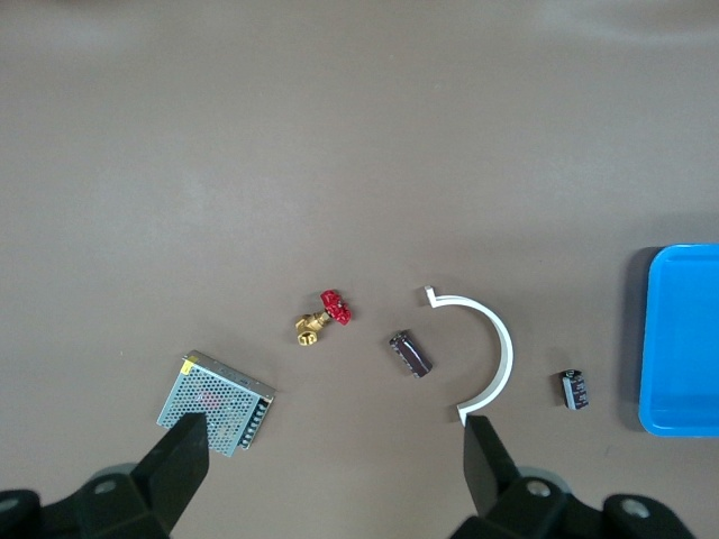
the black electrolytic capacitor @ (574, 390) z-depth	23 inches.
range to the blue tray @ (681, 337)	24 inches.
distance the blue tray @ (681, 337) to the black electrolytic capacitor @ (574, 390)	7 inches.
the spot at (606, 147) depth value	23 inches.
range to the spot at (288, 502)	25 inches.
the spot at (567, 451) depth from viewpoint	25 inches.
distance camera to the spot at (147, 215)	23 inches.
